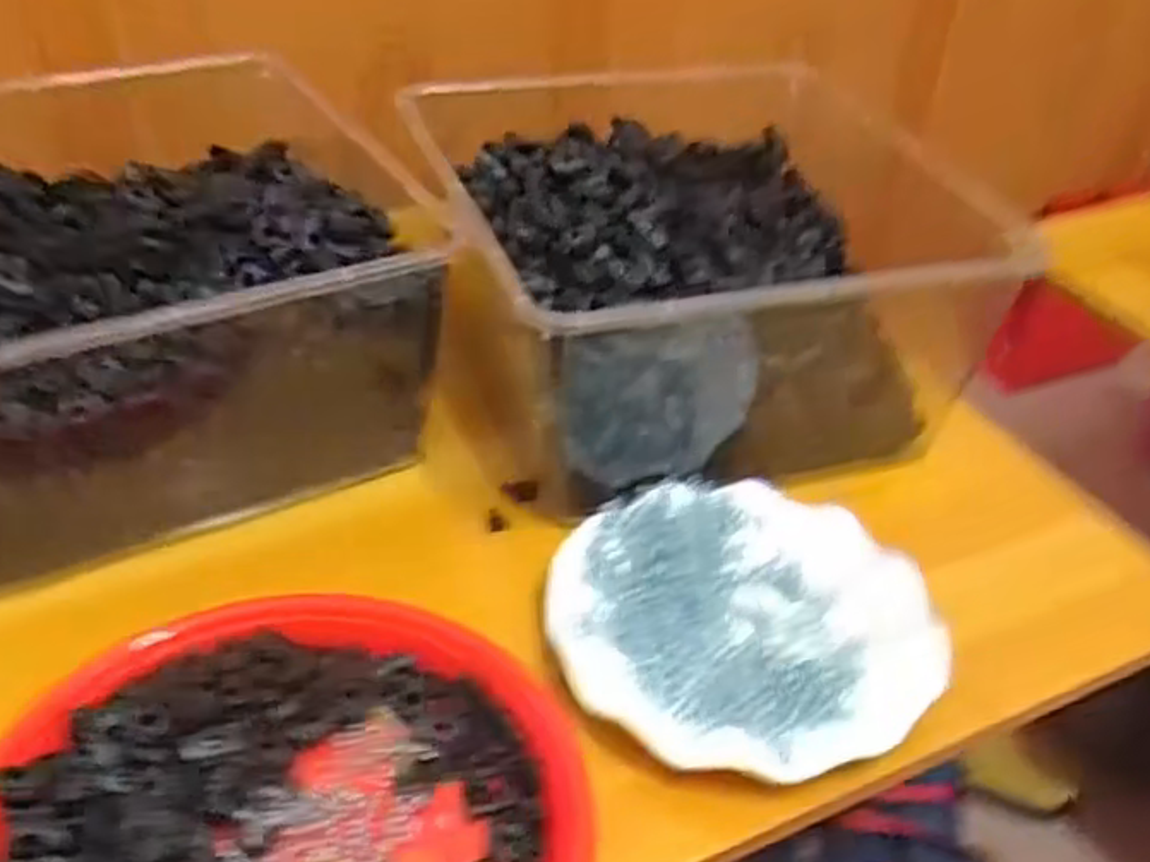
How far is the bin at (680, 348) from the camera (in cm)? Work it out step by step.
Edges: (448, 267), (1040, 263)
Physical size: about 36.0 cm
Size in the image = sqrt((1040 - 448)^2 + (267 - 263)^2) = 592 px
Focal length: about 1070 px
Distance from the camera = focal length * physical size / size in the image = 1070 * 36.0 / 592 = 65.1 cm
